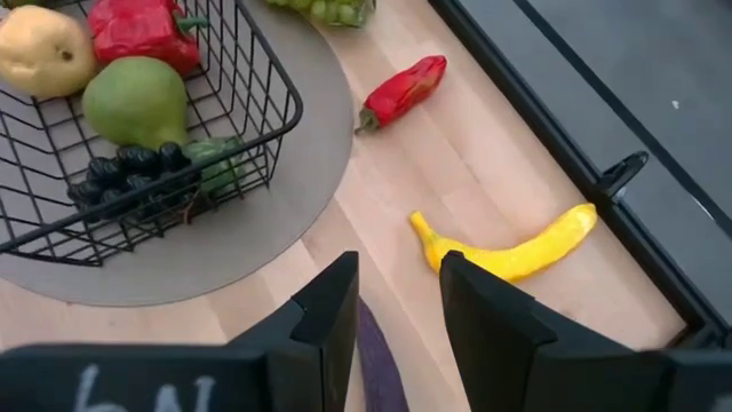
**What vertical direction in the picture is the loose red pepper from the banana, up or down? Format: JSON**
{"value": "up"}

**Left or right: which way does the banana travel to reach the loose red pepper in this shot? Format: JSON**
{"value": "left"}

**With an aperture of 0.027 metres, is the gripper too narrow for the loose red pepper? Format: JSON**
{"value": true}

